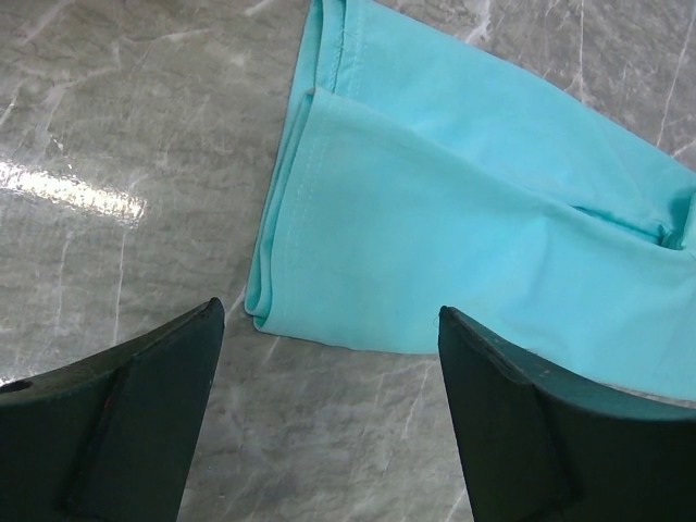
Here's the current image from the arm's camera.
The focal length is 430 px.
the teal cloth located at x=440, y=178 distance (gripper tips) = 15.8 cm.
